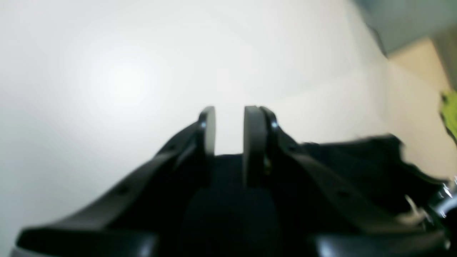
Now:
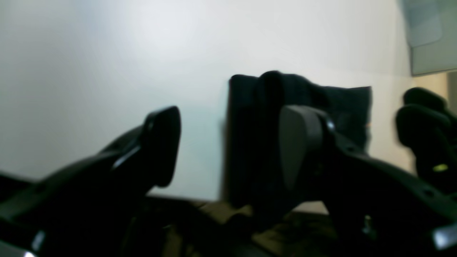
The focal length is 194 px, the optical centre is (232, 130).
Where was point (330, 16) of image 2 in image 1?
[262, 45]
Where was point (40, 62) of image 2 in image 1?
out of view
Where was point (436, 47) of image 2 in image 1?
[399, 19]
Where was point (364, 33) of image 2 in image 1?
[311, 41]
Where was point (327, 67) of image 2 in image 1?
[277, 103]
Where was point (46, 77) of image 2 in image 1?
out of view
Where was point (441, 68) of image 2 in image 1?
[414, 39]
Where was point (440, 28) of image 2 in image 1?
out of view
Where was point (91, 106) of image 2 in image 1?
out of view
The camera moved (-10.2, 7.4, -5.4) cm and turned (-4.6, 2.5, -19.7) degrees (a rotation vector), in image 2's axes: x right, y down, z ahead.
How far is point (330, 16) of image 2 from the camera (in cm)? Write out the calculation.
Same point in image 1: (262, 45)
Lens distortion: small
Corrected for the turn = (262, 45) rotated by (4.6, -2.5, 19.7) degrees = (285, 41)
Shift in x = 285 − 330 = -45 px
Pixels from centre = 285 − 232 = 53 px
Depth = (focal length × move right − pixels from centre × move ahead) ÷ shift = (194 × (-10.2) − 53 × (-5.4)) ÷ (-45) = (-1978.8 − (-286.2)) ÷ (-45) = -1692.6 ÷ (-45) = 37.6 cm
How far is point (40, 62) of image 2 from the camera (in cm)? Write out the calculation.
Same point in image 1: out of view, so can't triangulate
Depth by eye ≈ 14.5 cm
